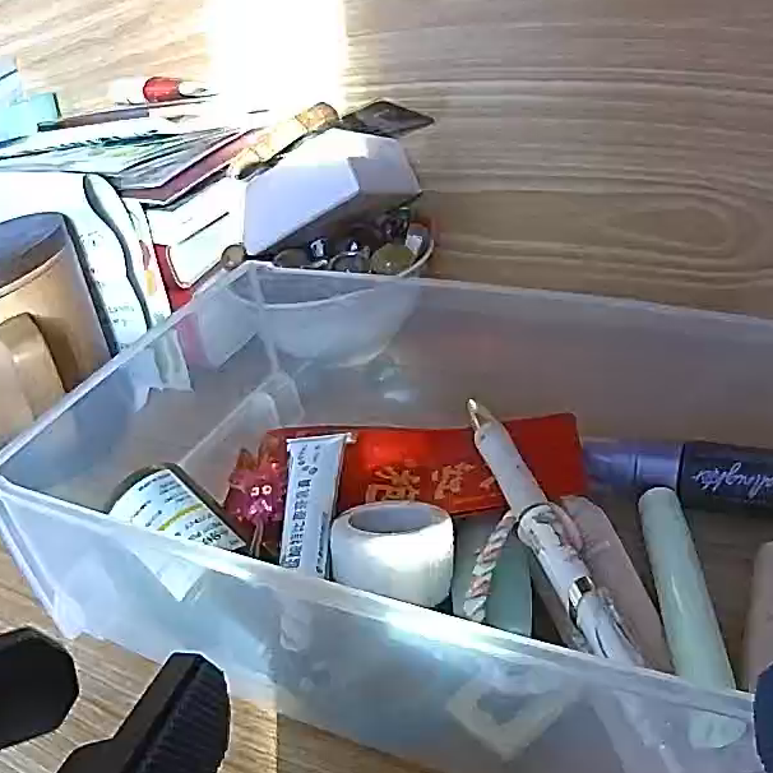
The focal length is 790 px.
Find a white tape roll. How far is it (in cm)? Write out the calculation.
Location: (384, 546)
Endpoints: (329, 547), (452, 557)
Size in pixels = sqrt((452 - 329)^2 + (557 - 547)^2) = 123 px
Physical size: about 3.8 cm
Depth = focal length * physical size / size in pixels = 790 * 3.8 / 123 = 24.4 cm
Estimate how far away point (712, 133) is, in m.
0.34
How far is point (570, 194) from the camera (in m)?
0.38
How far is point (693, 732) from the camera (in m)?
0.15
